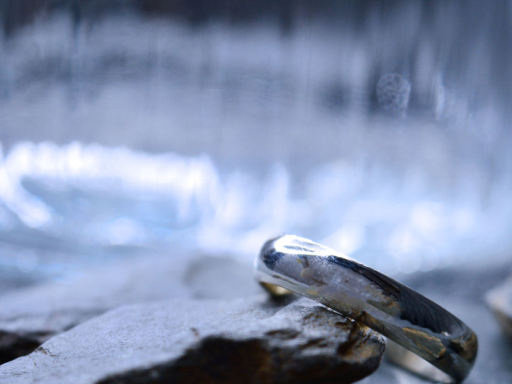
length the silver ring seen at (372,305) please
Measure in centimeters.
2.2 centimeters.
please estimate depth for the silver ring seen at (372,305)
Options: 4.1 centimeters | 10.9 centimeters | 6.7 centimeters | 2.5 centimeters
6.7 centimeters
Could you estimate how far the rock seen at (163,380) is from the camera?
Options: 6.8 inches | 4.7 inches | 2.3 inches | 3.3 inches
2.3 inches
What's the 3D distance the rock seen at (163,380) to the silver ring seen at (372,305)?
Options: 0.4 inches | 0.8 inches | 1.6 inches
0.8 inches
